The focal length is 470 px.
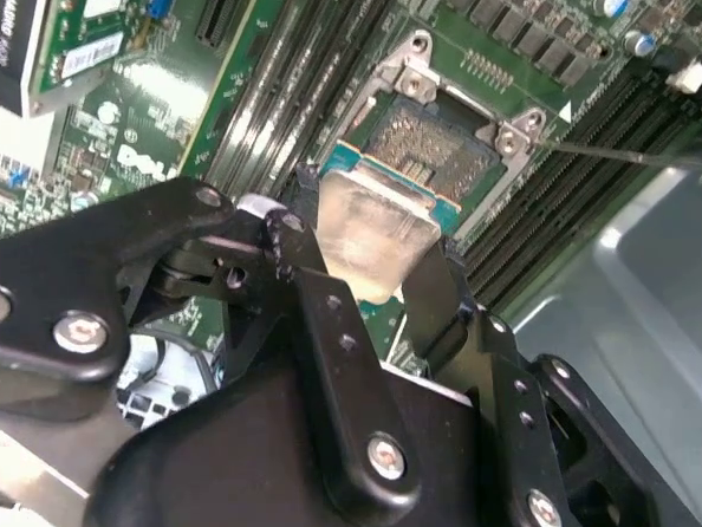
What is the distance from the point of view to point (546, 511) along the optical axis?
0.226ft

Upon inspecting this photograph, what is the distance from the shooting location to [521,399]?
9.2 centimetres

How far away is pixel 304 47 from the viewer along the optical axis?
0.169 m

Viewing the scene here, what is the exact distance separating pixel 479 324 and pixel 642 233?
0.427 feet

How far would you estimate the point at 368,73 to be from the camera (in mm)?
175

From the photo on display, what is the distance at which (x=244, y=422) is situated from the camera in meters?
0.064

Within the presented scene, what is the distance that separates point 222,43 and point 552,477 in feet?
0.548

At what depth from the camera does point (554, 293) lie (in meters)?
0.230

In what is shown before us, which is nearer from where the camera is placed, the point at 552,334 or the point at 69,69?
the point at 69,69

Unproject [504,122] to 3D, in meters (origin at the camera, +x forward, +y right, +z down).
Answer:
(0.183, 0.060, -0.055)

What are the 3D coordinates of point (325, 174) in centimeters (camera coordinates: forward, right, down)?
(13.7, -0.7, -2.6)

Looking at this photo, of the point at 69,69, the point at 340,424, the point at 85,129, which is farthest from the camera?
the point at 85,129

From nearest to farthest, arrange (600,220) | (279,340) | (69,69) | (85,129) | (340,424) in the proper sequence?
(340,424)
(279,340)
(69,69)
(85,129)
(600,220)

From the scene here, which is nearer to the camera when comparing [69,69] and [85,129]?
[69,69]

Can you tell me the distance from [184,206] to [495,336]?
0.256 ft

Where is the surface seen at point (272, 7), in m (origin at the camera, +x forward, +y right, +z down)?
(0.150, -0.026, -0.084)

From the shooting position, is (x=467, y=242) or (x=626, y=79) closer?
(x=626, y=79)

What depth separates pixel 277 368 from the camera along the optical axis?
2.99 inches

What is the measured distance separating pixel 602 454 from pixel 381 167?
9.1 centimetres

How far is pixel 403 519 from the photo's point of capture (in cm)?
6.3

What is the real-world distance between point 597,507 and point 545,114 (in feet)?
0.477

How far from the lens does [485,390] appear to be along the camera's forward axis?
0.093 meters

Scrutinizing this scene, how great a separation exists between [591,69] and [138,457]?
194 millimetres
